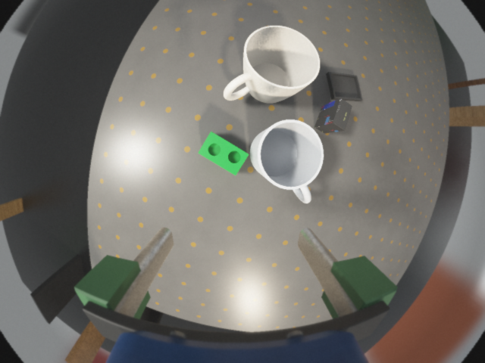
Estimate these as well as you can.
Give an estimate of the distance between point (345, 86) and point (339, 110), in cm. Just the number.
10.8

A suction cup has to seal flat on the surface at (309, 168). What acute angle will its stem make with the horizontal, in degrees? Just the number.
0

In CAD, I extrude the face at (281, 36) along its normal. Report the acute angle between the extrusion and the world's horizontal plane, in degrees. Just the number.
2

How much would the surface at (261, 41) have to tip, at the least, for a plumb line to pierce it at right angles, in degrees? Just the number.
87

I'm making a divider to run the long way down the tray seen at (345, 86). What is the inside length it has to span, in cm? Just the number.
6.2

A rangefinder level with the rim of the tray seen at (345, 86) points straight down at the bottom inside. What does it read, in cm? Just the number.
0.8

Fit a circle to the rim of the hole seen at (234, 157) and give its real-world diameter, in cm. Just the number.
1.7

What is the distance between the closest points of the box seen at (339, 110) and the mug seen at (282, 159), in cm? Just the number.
4.3

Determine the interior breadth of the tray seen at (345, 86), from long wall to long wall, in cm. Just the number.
4.5

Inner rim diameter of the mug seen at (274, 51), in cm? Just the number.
8.5

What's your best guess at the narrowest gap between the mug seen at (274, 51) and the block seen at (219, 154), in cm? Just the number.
4.8

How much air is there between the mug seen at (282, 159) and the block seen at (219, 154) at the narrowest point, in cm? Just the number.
0.5

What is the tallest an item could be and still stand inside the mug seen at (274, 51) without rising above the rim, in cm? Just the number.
9.1

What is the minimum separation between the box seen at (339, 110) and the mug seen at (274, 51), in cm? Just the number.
5.6

